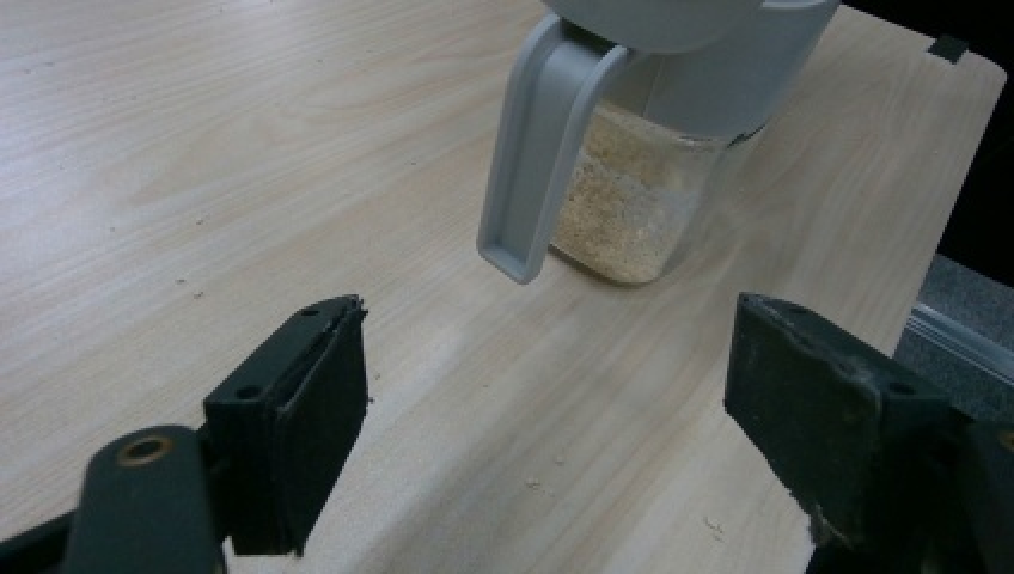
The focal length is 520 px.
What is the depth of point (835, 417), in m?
0.071
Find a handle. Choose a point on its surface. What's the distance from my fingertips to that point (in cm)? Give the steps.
Where the fingertips would meet: pixel (551, 321), depth ≈ 11.4 cm
Handle: pixel (567, 63), depth ≈ 12.4 cm
Forward = object depth - fingertip depth = 12.4 - 11.4 = 1.0 cm
Right of the fingertips ≈ 0.5 cm
Down from the fingertips ≈ -6.1 cm
Distance = √(forward² + right² + down²) = √(1.0² + 0.5² + (-6.1)²) = 6.2 cm
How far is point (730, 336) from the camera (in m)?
0.191
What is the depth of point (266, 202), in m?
0.203
